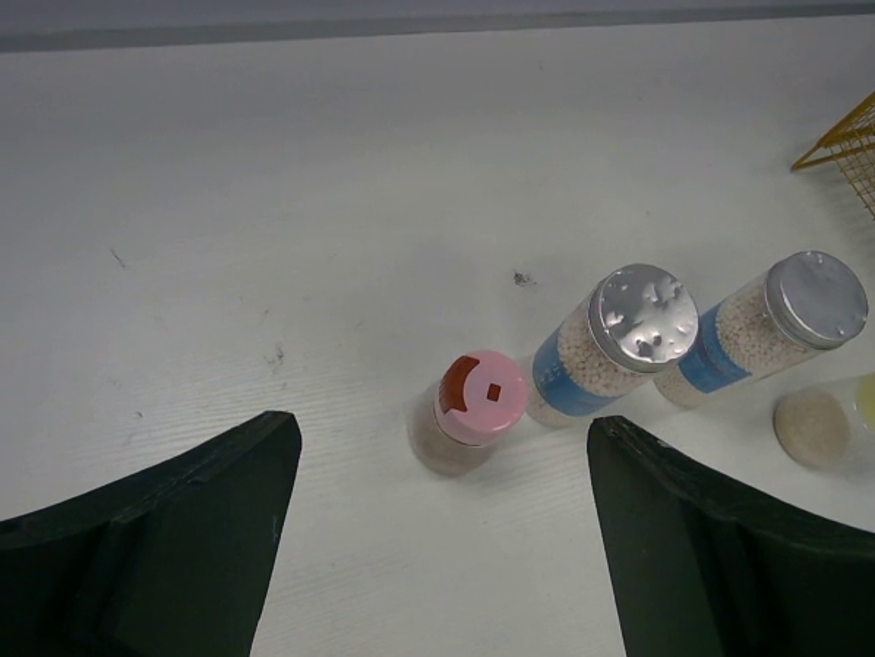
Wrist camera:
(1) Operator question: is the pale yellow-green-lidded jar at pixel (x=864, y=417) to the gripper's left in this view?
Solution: no
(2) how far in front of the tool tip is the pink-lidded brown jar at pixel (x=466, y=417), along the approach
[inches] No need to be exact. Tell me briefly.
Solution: 3 in forward.
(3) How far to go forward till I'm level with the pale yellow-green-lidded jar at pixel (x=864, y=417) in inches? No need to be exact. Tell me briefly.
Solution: 5 in along the approach axis.
